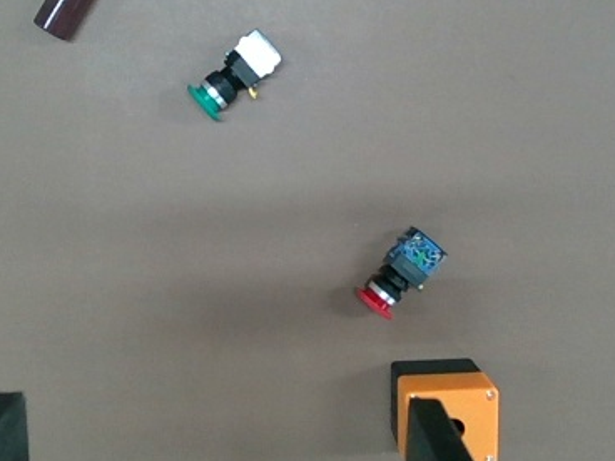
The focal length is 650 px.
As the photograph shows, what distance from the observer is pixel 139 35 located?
0.531 metres

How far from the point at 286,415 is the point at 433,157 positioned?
27.1 centimetres

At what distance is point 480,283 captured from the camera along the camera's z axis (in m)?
0.599

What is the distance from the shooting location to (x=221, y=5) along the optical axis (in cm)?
53.1

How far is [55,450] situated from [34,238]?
203 mm

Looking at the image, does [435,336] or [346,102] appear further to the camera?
[435,336]

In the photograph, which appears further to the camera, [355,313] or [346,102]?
[355,313]

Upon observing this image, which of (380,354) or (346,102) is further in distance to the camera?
(380,354)

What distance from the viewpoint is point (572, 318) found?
2.010ft

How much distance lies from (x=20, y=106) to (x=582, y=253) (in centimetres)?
51.3

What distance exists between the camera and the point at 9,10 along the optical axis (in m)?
0.518

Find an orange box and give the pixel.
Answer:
[448,408]

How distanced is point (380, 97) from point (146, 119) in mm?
203

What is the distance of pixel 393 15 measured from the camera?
0.543 m

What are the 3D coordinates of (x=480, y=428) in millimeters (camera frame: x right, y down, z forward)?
(142, 163, 560)

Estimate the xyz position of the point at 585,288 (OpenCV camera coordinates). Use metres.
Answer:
(0.251, 0.051, 0.607)

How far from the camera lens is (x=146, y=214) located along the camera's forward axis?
0.564m

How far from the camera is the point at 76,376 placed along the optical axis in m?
0.591
